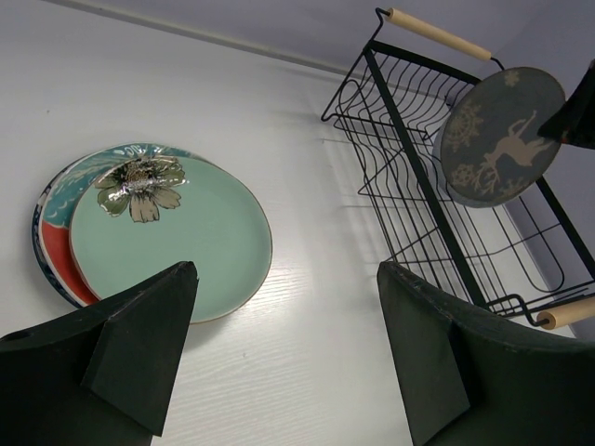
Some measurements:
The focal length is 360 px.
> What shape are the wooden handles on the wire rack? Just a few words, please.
Straight, rounded rods
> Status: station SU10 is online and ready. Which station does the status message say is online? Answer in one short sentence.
The station that is online is SU10.
> depth from camera for the grey plate at (502, 135)
Tell me briefly.
558 mm or so.
> Length of the straight line joining the grey plate at (502, 135) and the pale green plate at (172, 246)? Tell me briefly.
approx 509 mm
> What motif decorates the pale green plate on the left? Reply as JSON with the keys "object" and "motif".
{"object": "pale green plate", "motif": "flower"}
> Need depth of the red-and-teal plate at (63, 269) from the camera. Tell me briefly.
Around 303 mm.
> What is the Euclidean distance between the red-and-teal plate at (63, 269) and pixel (369, 302)? Tell me briefly.
About 354 mm, straight-line.
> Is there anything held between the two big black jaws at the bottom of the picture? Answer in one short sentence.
No, the two jaws at the bottom are open with nothing between them.
